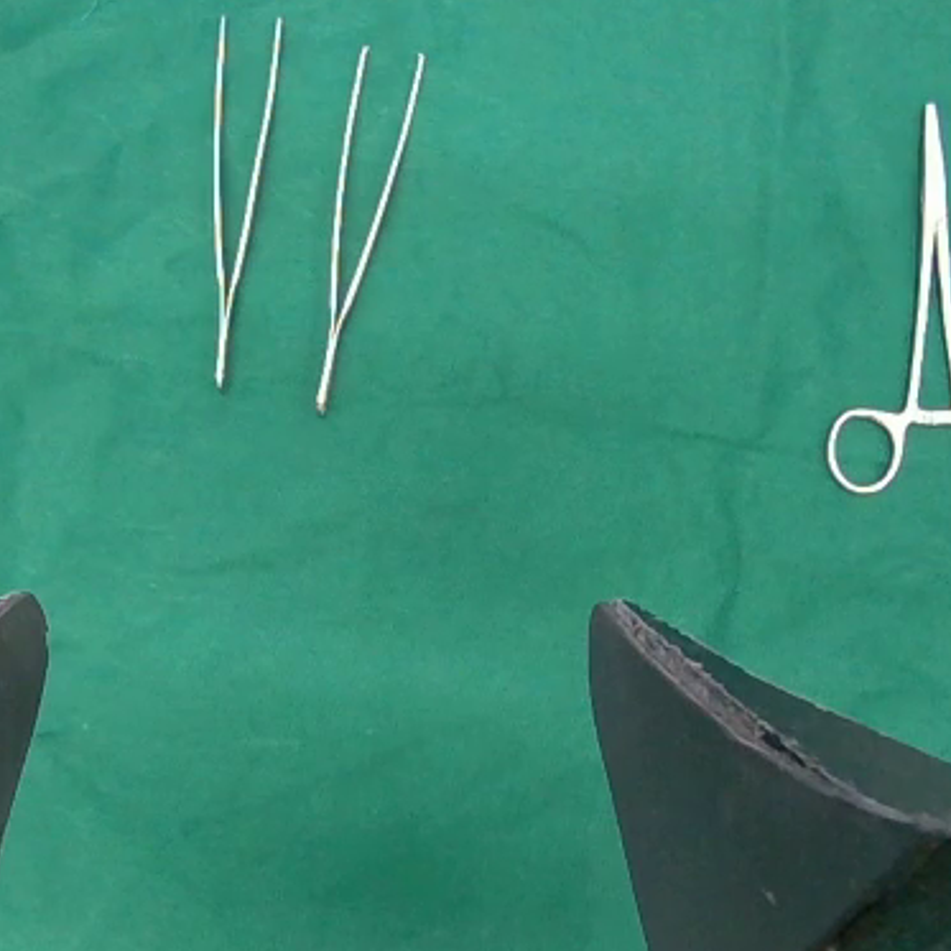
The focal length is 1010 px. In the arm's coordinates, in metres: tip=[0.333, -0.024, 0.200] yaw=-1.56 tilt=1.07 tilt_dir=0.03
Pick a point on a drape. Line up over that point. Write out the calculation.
Drape: pixel (307, 646)
Where the gripper would land: (361, 656)
Gap right in the image ≈ -0.018 m
Gap up in the image ≈ 0.003 m
Image right, in the arm's axes = (cos(yaw), sin(yaw)) = (cos(-1.56), sin(-1.56)) = (0.011, -1.000)
Image up, in the arm's axes = (-sin(yaw), cos(yaw)) = (1.000, 0.011)
Move = gap right * image right + gap up * image up = -0.018 * (0.011, -1.000) + 0.003 * (1.000, 0.011) = (0.003, 0.018) m
New position = tip + move = (0.333, -0.024) + (0.003, 0.018) = (0.336, -0.006) m
Length of the move = sqrt(0.003^2 + 0.018^2) = 0.018 m
Already lined up (within 0.02 m)? 0.018 < 0.02, so yes
